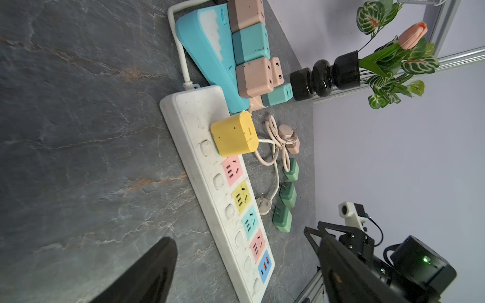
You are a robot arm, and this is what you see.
<question>For alignment with the white power strip located at (191, 113), is a rightward move of the end effector required? Answer yes or no.</question>
<answer>no</answer>
<question>Can you confirm the jaws are lined up with the yellow plug located at (233, 136) to within 0.92 cm? Answer yes or no.</question>
<answer>no</answer>
<question>How far must I translate sideways so my jaws align with the blue strip located at (209, 49)? Give it in cm. Use a full sentence.</question>
<answer>For the fingers to line up with the blue strip located at (209, 49), the hand should shift 3.9 cm left.</answer>
<question>What's the distance to the yellow plug located at (233, 136) from the camera position? Give it in cm. Use a full sentence.</question>
<answer>The yellow plug located at (233, 136) lies at roughly 18.5 cm from the camera.</answer>
<question>Along the line the hand is pointing, how far ahead of the fingertips does the white power strip located at (191, 113) lie? Give it in cm. Use a full sentence.</question>
<answer>The axial distance from the jaws to the white power strip located at (191, 113) is 11.5 cm.</answer>
